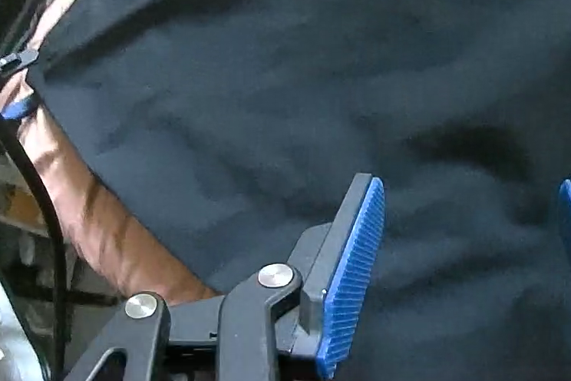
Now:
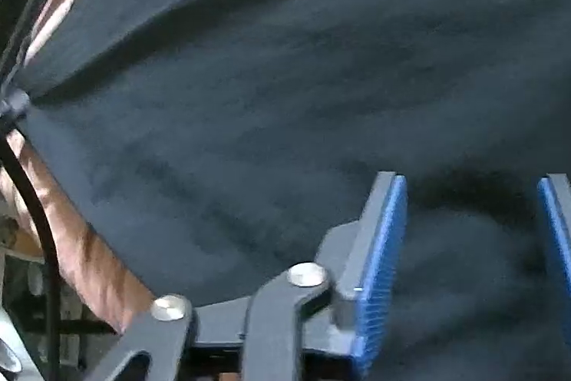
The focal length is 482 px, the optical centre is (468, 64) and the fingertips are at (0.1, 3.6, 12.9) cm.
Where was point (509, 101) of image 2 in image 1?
[510, 66]
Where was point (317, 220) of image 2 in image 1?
[324, 170]
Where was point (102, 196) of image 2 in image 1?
[111, 146]
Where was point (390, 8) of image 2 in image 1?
out of view
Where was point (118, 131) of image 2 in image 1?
[131, 88]
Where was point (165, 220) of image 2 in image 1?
[173, 168]
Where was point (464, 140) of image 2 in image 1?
[467, 97]
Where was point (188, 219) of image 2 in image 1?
[196, 168]
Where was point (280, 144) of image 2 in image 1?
[292, 100]
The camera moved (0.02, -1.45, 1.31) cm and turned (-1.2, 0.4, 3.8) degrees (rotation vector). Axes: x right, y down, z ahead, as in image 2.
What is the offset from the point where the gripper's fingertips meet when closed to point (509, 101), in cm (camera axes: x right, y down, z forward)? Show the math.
Same point in image 1: (510, 66)
Lens distortion: small
With the camera's turn undone = (510, 66) rotated by (1.2, -0.4, -3.8) degrees = (506, 53)
Parallax in y = 53 − 101 = -48 px
Pixels from centre = 53 − 64 = -11 px
Depth = (focal length × move down − pixels from centre × move ahead) ÷ parallax = (482 × (-1.45) − (-11) × 1.31) ÷ (-48) = (-698.9 − (-14.41)) ÷ (-48) = -684.49 ÷ (-48) = 14.3 cm
Right of the camera = (x − centre x) × depth ÷ focal length = (509 − 468) × 14.3 ÷ 482 = 1.2 cm
Down from the camera = (y − centre y) × depth ÷ focal length = (101 − 64) × 14.3 ÷ 482 = 1.1 cm
Offset = (right, down, depth) − fingertips = (1.2, 1.1, 14.3) − (0.1, 3.6, 12.9) = (1.1, -2.5, 1.4) cm
Would closing now pinch that exact spot? no
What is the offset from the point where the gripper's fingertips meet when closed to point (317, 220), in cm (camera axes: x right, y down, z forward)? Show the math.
Same point in image 1: (324, 170)
Lens distortion: too large to triangulate
Estimated depth ≈ 14.2 cm
Right of the camera ≈ -4.8 cm
Down from the camera ≈ 5.0 cm
Offset = (right, down, depth) − fingertips = (-4.8, 5.0, 14.2) − (0.1, 3.6, 12.9) = (-4.9, 1.4, 1.3) cm
Would closing now pinch that exact spot? maybe
